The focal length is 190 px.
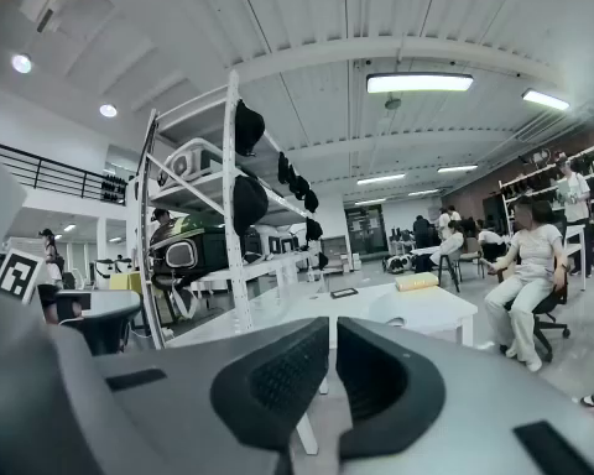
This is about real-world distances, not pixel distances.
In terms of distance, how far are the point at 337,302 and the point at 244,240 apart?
0.618 meters

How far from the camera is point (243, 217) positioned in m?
0.705

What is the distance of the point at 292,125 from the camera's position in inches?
99.17

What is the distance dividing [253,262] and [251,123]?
686 millimetres

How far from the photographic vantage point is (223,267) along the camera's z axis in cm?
90.7

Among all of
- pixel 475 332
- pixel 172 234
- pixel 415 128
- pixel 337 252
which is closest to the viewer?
pixel 172 234

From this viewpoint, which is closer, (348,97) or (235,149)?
(235,149)

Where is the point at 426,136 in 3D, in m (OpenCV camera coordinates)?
(2.303, -1.848, 2.599)

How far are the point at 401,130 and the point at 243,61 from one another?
2.703 m

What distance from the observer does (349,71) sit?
1.516 metres

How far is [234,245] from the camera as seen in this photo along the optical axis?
0.701 metres

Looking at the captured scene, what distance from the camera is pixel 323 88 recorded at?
5.874 ft

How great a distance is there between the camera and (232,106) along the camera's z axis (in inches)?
29.26

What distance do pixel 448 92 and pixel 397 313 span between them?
2.939m

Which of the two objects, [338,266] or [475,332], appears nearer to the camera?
[475,332]

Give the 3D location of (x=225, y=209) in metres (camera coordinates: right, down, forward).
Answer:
(-0.270, -0.102, 0.698)

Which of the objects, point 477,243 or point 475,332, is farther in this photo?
point 477,243

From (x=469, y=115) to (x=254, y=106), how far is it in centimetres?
345.5

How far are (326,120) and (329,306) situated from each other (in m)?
2.568

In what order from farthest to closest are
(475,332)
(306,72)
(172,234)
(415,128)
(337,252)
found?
1. (337,252)
2. (415,128)
3. (306,72)
4. (475,332)
5. (172,234)

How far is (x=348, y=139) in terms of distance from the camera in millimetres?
2946

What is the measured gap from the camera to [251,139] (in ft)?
2.616

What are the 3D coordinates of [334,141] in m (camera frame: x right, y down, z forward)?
(0.631, -1.711, 3.024)
